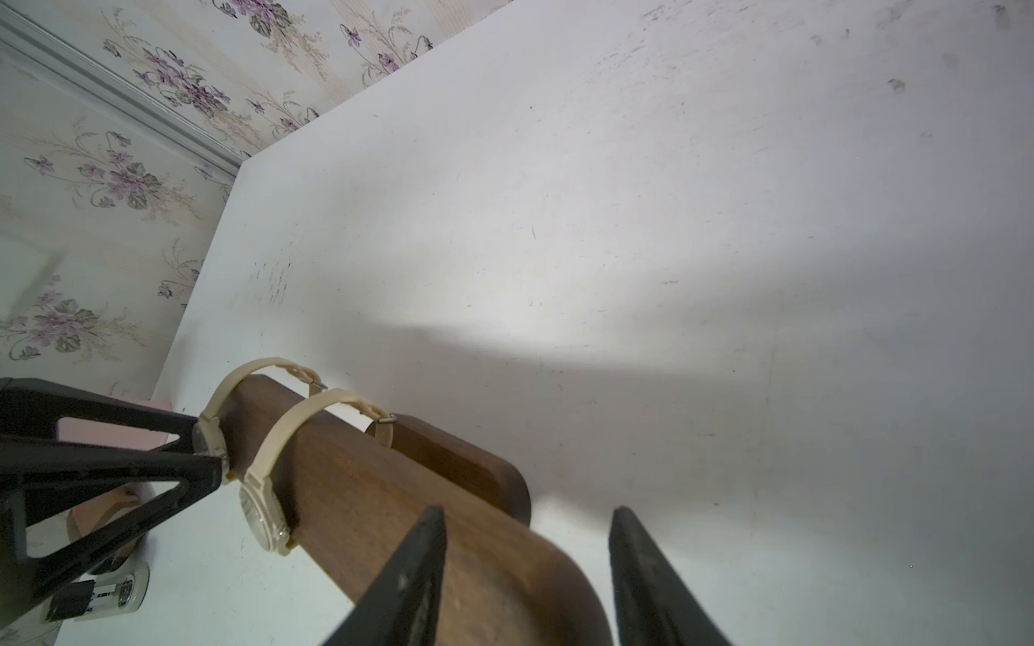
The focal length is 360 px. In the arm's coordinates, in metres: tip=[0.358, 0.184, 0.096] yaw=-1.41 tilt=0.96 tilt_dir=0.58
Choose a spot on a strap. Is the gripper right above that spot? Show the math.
Strap: pixel (281, 432)
Where the gripper would land: (542, 523)
Error right in the picture ≈ -0.129 m
Error up in the picture ≈ 0.029 m
Picture right, in the arm's axes = (cos(yaw), sin(yaw)) = (cos(-1.41), sin(-1.41)) = (0.160, -0.987)
Picture up, in the arm's axes = (-sin(yaw), cos(yaw)) = (0.987, 0.160)
Move = error right · picture right + error up · picture up = -0.129 · (0.160, -0.987) + 0.029 · (0.987, 0.160) = (0.008, 0.132) m
New position = tip + move = (0.358, 0.184) + (0.008, 0.132) = (0.366, 0.316) m
Distance to move = √(0.008² + 0.132²) = 0.132 m
Lined up (within 0.02 m)? 0.132 ≥ 0.02, so no
